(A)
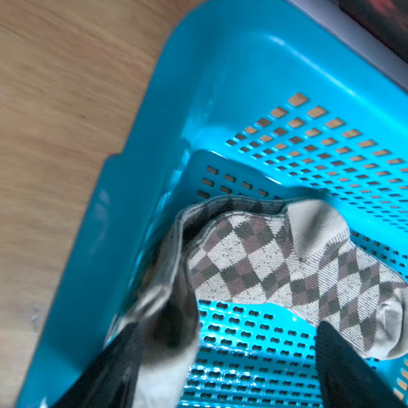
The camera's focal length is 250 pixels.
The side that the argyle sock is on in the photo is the right.
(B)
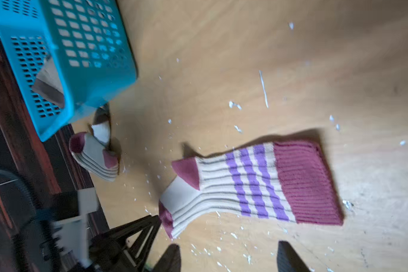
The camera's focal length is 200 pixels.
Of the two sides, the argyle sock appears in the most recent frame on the right.
